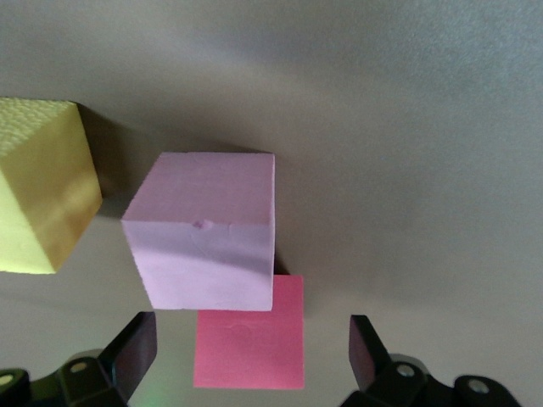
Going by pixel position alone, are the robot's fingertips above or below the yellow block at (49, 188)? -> below
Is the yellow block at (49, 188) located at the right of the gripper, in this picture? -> no
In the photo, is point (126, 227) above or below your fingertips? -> above
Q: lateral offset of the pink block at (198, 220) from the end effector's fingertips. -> 21mm to the left
